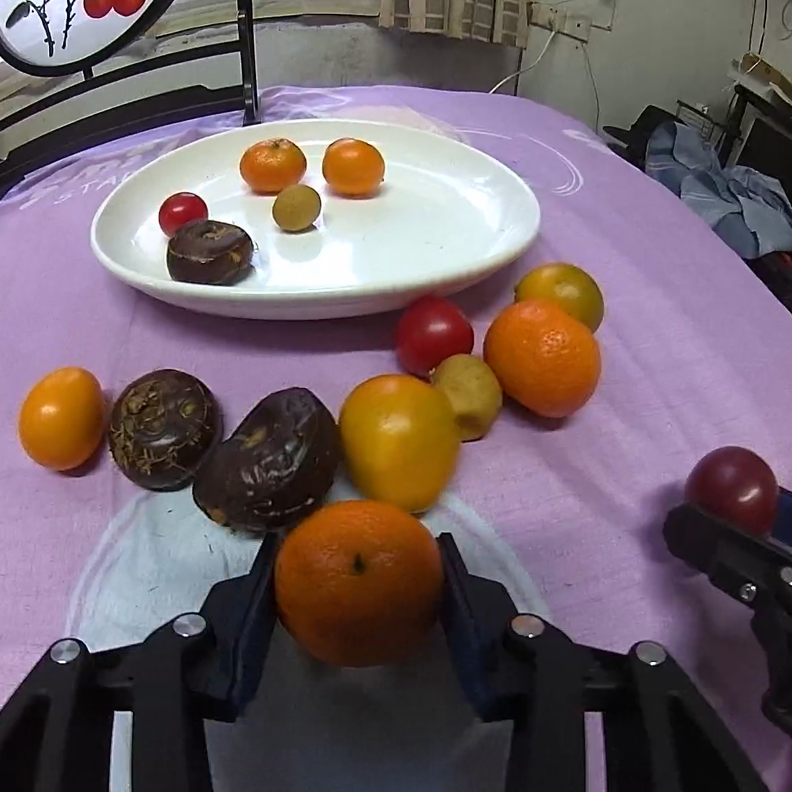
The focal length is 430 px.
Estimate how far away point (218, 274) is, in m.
0.172
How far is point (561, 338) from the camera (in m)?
0.131
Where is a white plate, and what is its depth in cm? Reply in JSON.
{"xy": [449, 214], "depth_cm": 22.9}
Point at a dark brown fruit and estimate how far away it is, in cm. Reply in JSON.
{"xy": [164, 420], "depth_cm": 12.9}
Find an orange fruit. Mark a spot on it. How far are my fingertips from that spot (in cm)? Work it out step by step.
Where the fingertips would meet: pixel (355, 552), depth ≈ 13.1 cm
Orange fruit: pixel (357, 573), depth ≈ 9.2 cm
Forward = object depth − fingertip depth = 9.2 − 13.1 = -3.9 cm
Right of the fingertips ≈ 0.0 cm
Down from the fingertips ≈ -0.5 cm
Distance = √(forward² + right² + down²) = √((-3.9)² + 0.0² + (-0.5)²) = 3.9 cm
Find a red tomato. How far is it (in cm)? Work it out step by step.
Pixel: (434, 330)
Edges: (396, 351), (464, 315)
Size in pixels = √((464 − 396)² + (351 − 315)²) = 77 px
Actual size ≈ 2.9 cm
Depth = focal length × actual size / size in pixels = 430 × 2.9 / 77 = 16.2 cm
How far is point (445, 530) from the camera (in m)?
0.132
